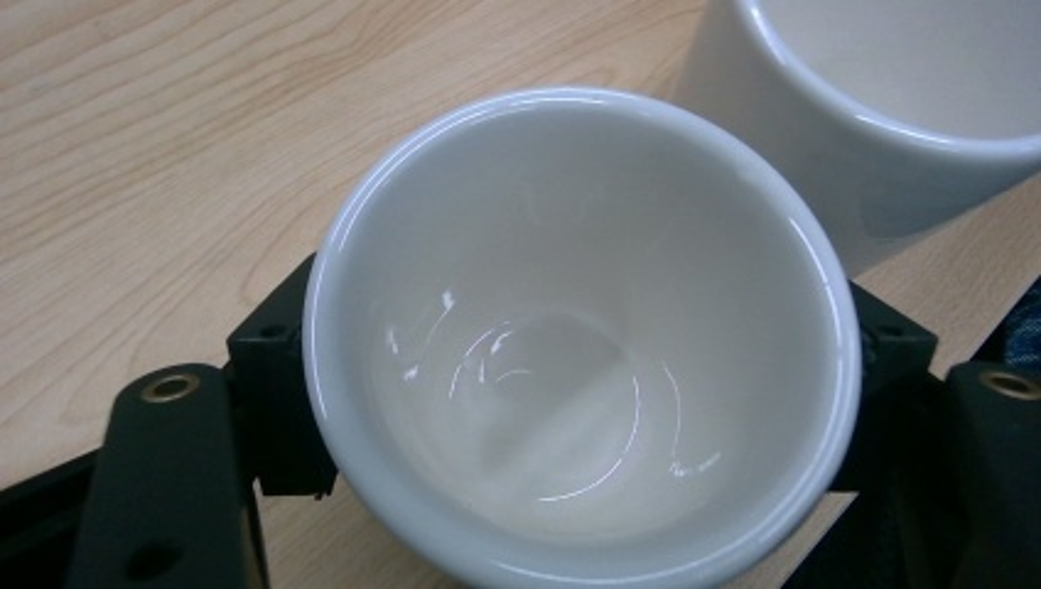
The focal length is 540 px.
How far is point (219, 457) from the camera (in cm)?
6.0
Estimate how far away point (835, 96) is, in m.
0.08
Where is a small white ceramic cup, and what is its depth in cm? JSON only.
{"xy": [583, 337], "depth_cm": 10.6}
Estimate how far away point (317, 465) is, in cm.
8.1
